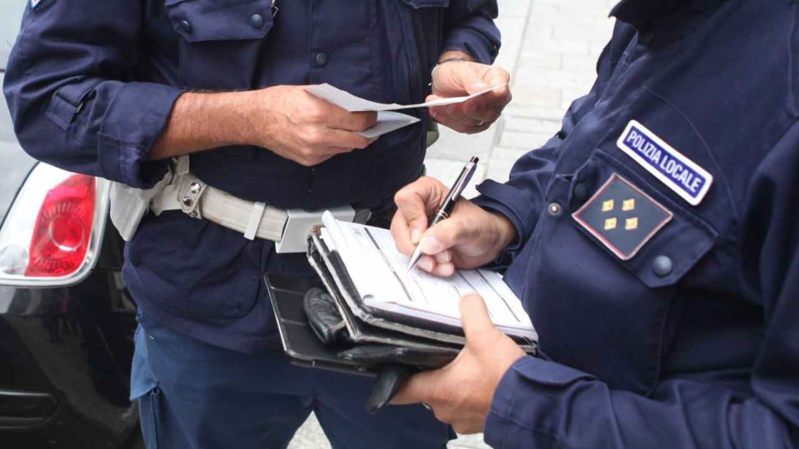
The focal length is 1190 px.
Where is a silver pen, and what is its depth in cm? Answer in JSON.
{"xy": [447, 204], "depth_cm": 115.4}
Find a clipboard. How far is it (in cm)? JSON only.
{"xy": [378, 317], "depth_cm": 99.1}
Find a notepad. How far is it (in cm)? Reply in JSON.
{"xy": [416, 283], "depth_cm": 107.4}
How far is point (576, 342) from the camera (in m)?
0.99
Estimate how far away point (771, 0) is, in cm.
90.0
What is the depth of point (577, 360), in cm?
100.5
